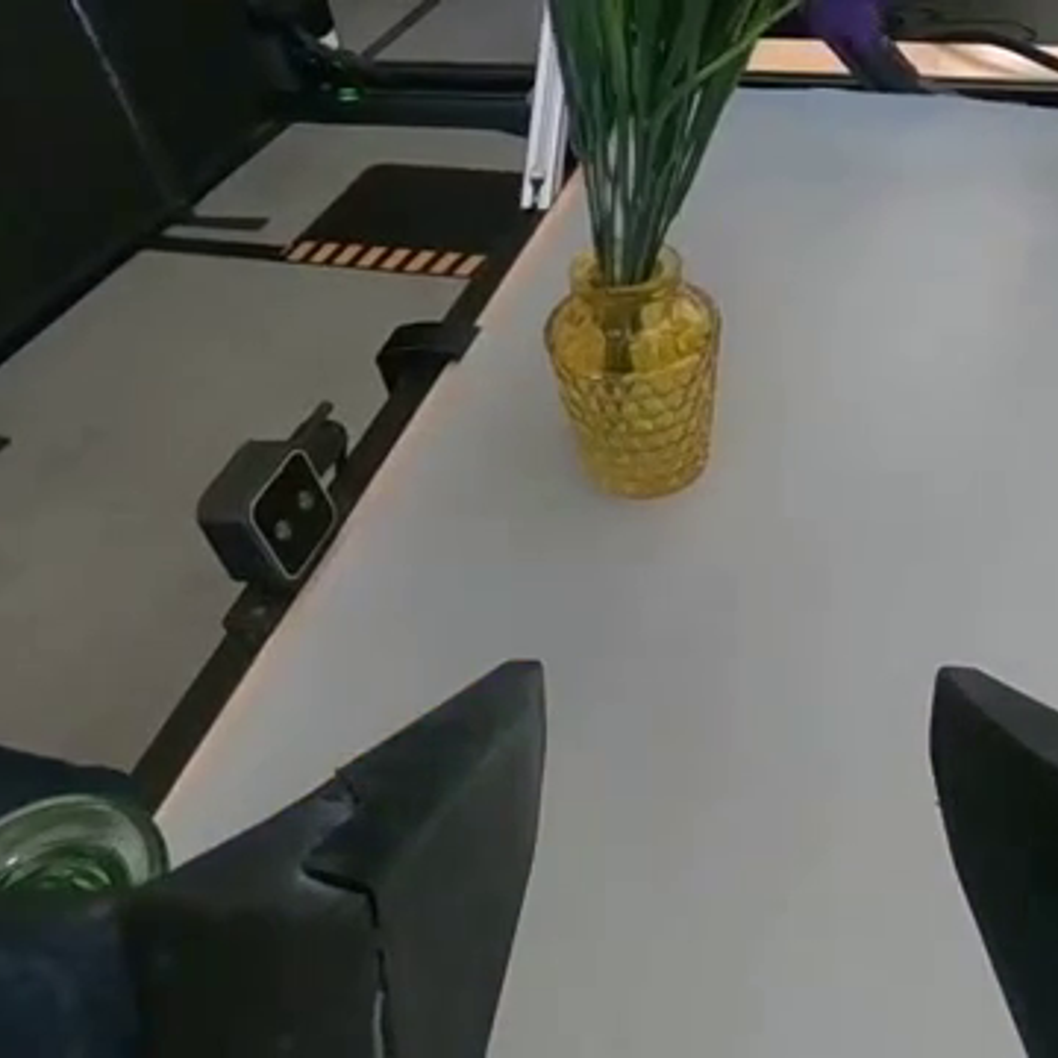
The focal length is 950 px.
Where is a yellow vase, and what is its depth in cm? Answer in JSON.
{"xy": [630, 333], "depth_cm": 38.3}
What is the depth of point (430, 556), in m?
0.41
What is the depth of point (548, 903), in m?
0.30
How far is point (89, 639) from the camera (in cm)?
153.1
